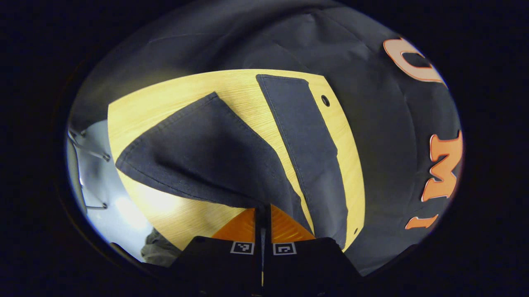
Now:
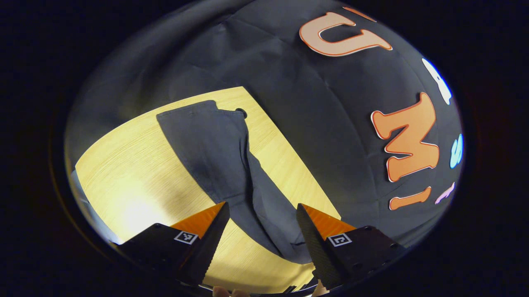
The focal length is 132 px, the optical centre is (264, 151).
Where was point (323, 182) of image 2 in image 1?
[369, 187]
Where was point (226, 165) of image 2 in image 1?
[315, 145]
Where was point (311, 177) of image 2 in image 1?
[361, 180]
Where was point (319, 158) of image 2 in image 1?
[376, 163]
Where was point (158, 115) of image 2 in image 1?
[258, 75]
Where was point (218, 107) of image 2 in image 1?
[309, 88]
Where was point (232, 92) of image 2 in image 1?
[315, 78]
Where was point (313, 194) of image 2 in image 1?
[358, 196]
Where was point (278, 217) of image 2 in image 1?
[335, 208]
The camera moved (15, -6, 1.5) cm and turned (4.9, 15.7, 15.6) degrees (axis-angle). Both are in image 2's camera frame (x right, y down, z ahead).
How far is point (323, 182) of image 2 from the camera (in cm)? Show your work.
In image 1: (369, 187)
Lens distortion: too large to triangulate
Estimated depth ~ 68.5 cm
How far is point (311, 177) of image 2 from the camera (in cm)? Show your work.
In image 1: (361, 180)
Lens distortion: too large to triangulate
Estimated depth ~ 68.4 cm
